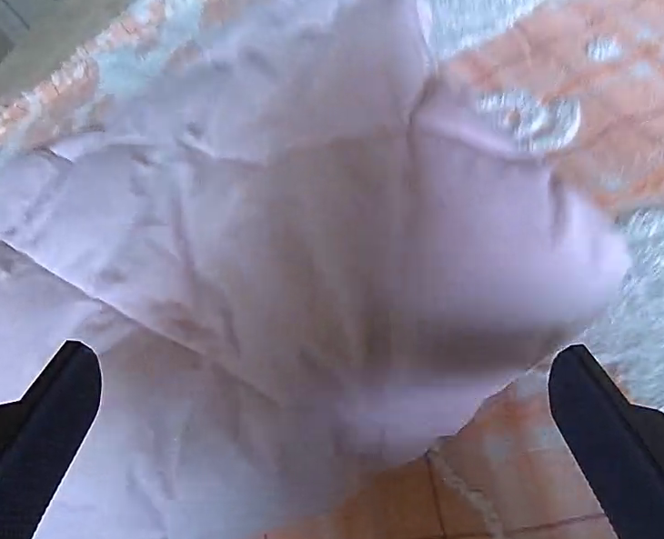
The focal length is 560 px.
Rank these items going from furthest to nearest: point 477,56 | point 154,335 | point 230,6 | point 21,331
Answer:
point 230,6
point 477,56
point 21,331
point 154,335

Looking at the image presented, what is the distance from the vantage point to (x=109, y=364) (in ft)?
0.599

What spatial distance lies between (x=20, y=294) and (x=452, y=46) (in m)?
0.282

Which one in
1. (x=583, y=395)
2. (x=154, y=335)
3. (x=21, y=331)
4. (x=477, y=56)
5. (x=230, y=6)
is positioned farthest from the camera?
(x=230, y=6)

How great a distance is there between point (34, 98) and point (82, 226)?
65.9 centimetres

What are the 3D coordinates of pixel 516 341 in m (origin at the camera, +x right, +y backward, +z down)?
(0.060, -0.175, 0.025)

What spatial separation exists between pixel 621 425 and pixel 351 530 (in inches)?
5.26

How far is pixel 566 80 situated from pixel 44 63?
1.031 meters

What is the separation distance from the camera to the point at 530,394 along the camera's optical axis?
17.9 cm

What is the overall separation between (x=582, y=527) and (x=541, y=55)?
0.238m

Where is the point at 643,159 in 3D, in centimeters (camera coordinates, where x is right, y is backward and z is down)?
(13.3, -20.8, -4.3)

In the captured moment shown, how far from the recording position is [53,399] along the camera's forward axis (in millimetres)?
94

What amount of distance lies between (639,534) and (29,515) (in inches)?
3.99

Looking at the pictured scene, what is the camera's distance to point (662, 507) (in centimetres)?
6.8

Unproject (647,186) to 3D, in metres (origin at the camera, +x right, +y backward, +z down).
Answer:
(0.129, -0.200, -0.030)

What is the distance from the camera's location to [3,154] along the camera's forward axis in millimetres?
712

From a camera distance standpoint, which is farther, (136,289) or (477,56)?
(477,56)

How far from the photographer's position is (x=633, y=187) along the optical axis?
0.204m

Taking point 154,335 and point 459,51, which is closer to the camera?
point 154,335

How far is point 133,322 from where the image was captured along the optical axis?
193mm

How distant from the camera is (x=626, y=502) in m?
0.079

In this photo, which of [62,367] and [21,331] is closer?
[62,367]

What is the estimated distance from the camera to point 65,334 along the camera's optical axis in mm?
202
